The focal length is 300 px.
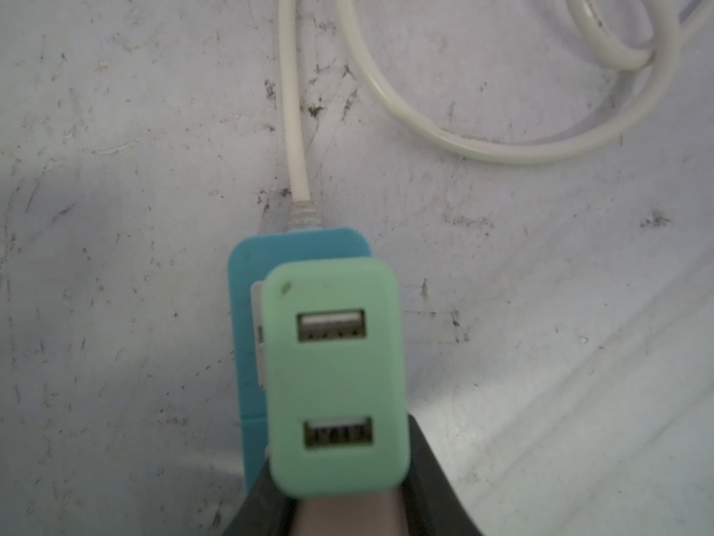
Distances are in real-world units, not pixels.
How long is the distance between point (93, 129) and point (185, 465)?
14.1cm

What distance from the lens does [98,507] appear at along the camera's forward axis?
0.127m

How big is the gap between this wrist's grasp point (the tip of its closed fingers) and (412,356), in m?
0.048

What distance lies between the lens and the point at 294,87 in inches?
5.03

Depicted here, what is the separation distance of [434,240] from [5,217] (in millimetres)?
186

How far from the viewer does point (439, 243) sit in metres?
0.132

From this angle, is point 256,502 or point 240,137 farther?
point 240,137

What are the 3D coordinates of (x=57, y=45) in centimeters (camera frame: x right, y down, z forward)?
(-13.1, -9.1, 12.4)

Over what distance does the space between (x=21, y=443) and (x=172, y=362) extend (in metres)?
0.072

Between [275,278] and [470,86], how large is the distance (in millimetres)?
125

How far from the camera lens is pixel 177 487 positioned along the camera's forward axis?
0.422ft

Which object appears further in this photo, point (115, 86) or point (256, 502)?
point (115, 86)

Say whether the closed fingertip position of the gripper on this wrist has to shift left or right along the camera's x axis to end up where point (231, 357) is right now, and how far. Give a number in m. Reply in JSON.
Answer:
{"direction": "left", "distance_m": 0.050}

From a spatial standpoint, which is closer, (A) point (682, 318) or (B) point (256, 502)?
(B) point (256, 502)

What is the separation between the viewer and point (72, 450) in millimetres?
127

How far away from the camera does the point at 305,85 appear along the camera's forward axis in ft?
0.420

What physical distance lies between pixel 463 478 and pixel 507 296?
0.075 meters

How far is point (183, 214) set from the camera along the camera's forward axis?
5.01 inches

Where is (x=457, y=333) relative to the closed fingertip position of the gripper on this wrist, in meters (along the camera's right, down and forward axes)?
(0.047, -0.022, 0.037)

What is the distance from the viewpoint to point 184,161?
127 mm

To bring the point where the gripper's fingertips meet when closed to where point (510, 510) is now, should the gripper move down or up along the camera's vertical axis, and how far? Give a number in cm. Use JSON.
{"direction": "down", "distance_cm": 4.9}

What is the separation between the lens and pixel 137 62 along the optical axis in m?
0.126

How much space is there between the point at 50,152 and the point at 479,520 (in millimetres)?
237

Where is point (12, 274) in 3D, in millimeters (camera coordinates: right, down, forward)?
(-149, 3, 125)

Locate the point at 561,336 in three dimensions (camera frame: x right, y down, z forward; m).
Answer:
(0.088, 0.028, 0.134)
